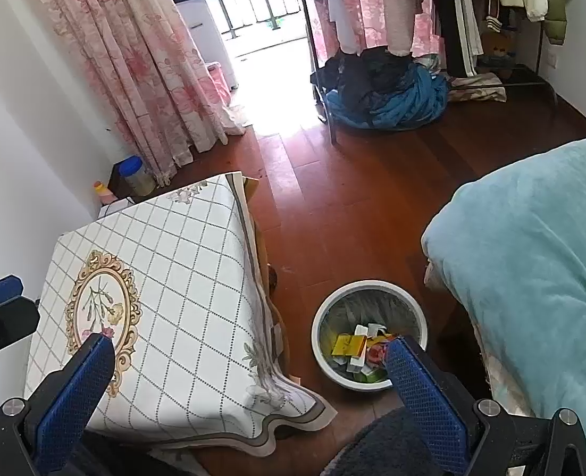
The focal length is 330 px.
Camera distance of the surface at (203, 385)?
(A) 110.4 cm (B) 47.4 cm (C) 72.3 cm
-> B
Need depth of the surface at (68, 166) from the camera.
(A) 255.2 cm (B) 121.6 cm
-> B
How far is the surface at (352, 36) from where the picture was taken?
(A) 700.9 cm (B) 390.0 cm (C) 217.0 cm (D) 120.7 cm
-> D
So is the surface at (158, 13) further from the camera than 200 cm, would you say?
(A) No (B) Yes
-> A
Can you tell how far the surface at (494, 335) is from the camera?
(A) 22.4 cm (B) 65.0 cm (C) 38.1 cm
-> C
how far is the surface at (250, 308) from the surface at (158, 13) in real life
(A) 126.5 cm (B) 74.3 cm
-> A
